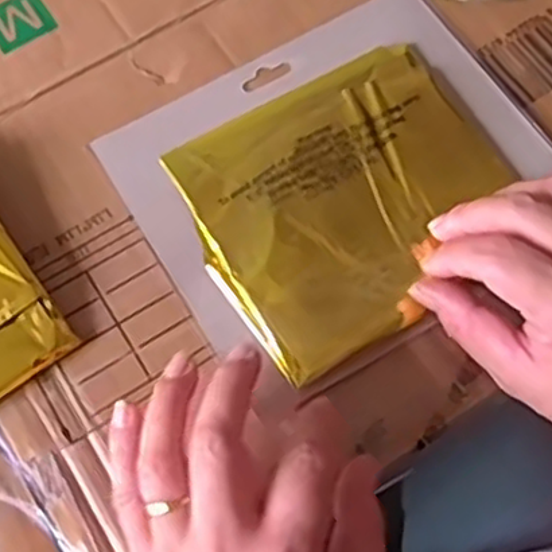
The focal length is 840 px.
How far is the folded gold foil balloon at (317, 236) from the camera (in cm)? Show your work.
Edges: (214, 283), (480, 127)
True size ≈ 14.8 cm
Apparent size = √((480 - 214)² + (283 - 127)²) = 308 px
Distance from the camera = focal length · true size / apparent size = 840 · 14.8 / 308 = 40.4 cm
